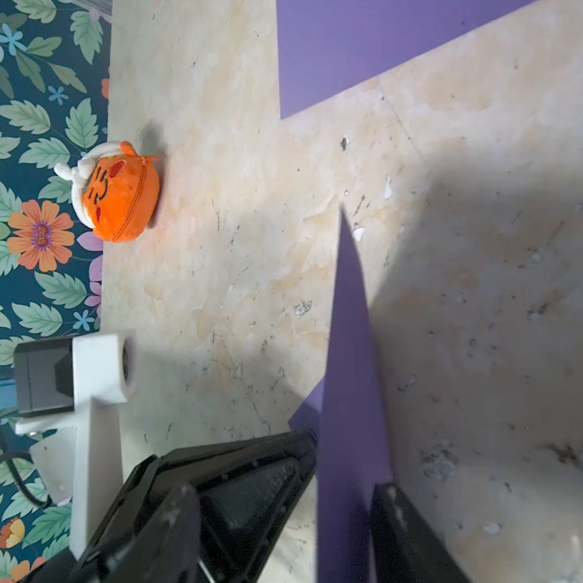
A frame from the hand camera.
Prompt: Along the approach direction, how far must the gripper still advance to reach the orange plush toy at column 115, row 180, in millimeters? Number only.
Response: 297

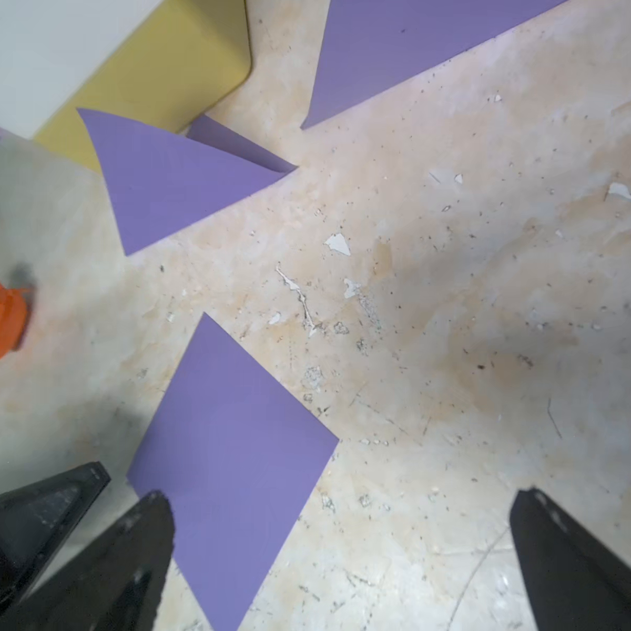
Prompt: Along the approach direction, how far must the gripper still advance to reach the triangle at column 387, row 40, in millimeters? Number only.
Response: 184

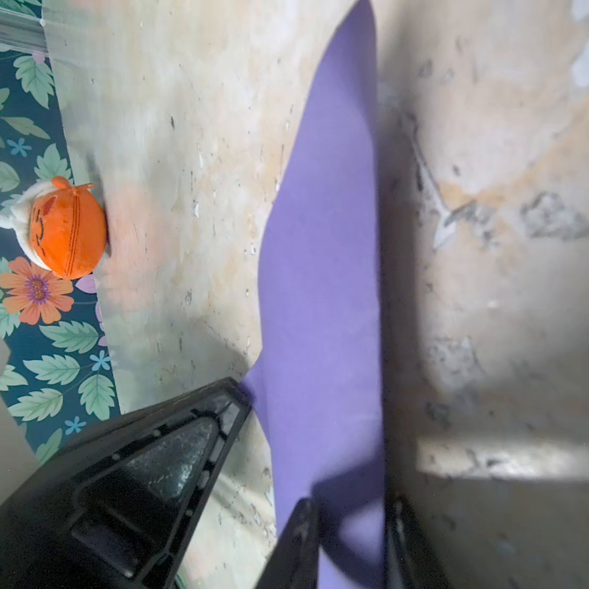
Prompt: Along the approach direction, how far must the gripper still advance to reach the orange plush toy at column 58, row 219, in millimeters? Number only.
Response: 278

